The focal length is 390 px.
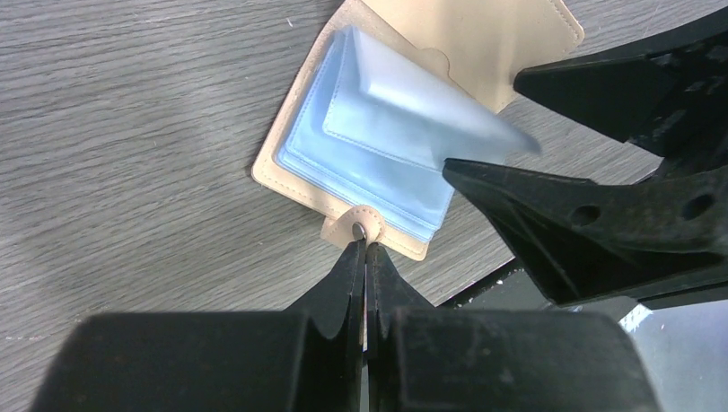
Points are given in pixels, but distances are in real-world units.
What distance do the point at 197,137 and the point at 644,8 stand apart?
0.356m

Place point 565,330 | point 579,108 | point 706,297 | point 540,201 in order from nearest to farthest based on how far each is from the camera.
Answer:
point 565,330
point 706,297
point 540,201
point 579,108

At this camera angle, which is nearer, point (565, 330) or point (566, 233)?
point (565, 330)

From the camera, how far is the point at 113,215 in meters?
0.153

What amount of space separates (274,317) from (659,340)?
486 mm

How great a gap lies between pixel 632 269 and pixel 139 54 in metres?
0.191

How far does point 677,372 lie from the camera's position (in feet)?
1.365

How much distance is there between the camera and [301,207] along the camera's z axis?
0.623ft

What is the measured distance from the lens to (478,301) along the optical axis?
0.257 m

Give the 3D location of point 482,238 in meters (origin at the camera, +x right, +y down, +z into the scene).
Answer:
(0.078, 0.021, 0.252)

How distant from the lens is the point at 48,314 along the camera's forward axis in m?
0.148

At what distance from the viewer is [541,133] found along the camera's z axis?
0.874 feet

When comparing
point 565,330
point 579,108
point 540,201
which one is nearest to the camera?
point 565,330

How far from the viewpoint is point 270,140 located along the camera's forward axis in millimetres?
177

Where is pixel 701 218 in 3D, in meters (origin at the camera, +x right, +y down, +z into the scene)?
(0.077, 0.003, 0.086)

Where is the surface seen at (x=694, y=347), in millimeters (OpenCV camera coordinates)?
(377, 162, 431)

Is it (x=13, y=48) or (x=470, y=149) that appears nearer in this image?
(x=13, y=48)

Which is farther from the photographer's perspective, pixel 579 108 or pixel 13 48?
pixel 579 108

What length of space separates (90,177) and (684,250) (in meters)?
0.191

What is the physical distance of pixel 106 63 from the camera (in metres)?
0.147

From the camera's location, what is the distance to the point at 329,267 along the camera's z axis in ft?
0.661

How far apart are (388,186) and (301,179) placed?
4.2 cm

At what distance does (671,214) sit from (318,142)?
0.130 m
